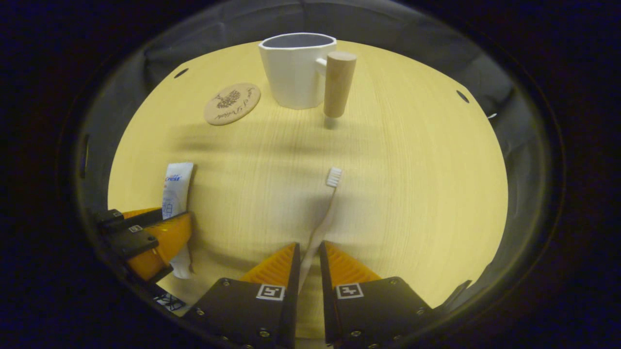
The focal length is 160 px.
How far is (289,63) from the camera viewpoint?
109 millimetres

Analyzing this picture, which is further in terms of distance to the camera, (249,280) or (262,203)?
(262,203)

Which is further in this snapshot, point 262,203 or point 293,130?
point 293,130

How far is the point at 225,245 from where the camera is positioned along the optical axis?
5.66 inches

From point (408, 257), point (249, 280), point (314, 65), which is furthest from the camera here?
point (408, 257)

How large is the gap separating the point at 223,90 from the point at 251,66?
93mm

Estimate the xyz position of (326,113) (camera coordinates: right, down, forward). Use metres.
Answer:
(0.016, -0.079, 0.153)

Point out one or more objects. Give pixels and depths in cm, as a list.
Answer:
- toothbrush [334,178]: 16.2 cm
- desktop [412,184]: 15.9 cm

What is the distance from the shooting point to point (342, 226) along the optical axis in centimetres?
15.0

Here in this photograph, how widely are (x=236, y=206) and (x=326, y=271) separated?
0.120 metres

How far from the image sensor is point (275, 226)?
151mm

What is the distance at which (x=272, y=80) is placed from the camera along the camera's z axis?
14.3cm

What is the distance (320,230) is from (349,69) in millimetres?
166

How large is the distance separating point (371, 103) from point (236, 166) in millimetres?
207

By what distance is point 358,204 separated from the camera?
0.510 feet

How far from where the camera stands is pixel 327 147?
0.171 meters

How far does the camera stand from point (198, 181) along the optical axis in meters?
0.161

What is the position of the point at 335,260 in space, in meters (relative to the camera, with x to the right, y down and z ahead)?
(0.020, 0.074, 0.109)
